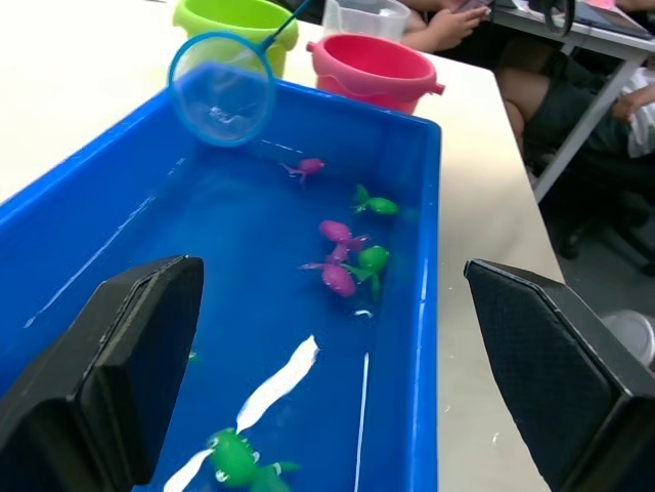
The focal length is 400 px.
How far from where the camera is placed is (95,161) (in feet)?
0.684

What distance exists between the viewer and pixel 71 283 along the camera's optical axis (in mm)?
207

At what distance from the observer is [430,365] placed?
16.1 centimetres

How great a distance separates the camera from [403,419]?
0.147m

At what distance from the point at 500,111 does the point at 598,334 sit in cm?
60.5

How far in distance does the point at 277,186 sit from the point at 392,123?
10.4 centimetres

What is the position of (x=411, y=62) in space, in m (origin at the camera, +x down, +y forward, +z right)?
(-0.185, 0.403, 0.089)

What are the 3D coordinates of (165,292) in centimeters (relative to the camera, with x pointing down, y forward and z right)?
(0.8, 7.0, -2.8)

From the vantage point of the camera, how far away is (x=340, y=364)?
21.8 centimetres

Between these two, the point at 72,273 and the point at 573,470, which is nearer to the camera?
the point at 573,470

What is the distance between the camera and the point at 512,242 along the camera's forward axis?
0.360 m

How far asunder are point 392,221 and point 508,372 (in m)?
0.241

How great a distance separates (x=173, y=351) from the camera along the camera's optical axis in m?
0.075

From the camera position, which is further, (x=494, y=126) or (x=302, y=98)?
(x=494, y=126)

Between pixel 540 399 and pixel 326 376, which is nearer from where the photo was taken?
pixel 540 399

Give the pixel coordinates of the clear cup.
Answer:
(366, 15)

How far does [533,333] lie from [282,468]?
14.5 cm

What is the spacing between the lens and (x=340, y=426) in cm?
19.5
